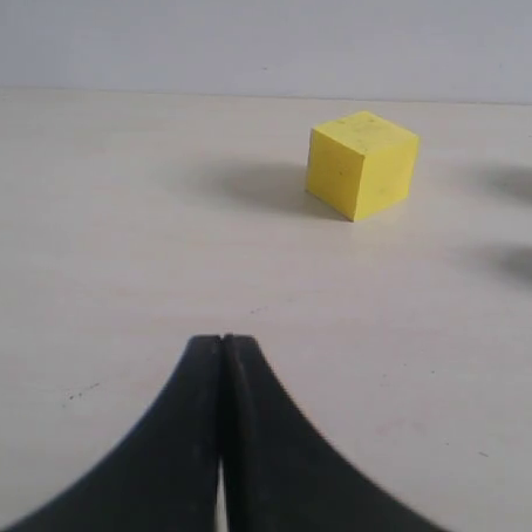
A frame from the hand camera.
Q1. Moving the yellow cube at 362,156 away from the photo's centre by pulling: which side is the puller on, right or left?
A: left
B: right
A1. B

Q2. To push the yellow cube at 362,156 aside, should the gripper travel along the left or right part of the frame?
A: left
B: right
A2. B

